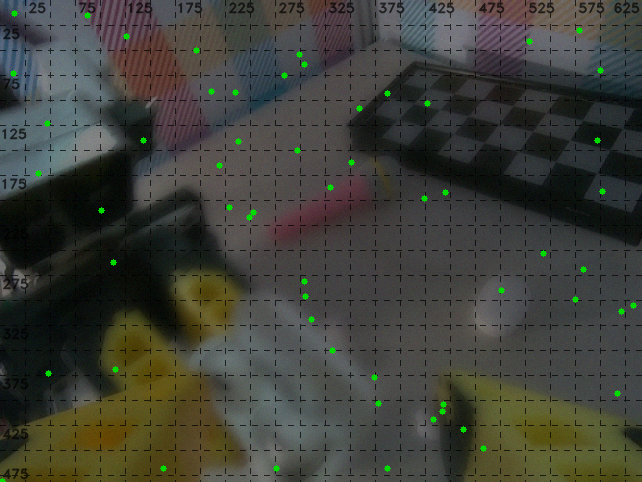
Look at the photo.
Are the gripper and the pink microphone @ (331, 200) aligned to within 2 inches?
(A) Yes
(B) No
(B) No

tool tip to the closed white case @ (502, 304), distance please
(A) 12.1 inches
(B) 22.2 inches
(A) 12.1 inches

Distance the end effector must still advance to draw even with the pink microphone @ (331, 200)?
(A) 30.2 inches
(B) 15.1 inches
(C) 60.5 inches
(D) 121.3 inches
(B) 15.1 inches

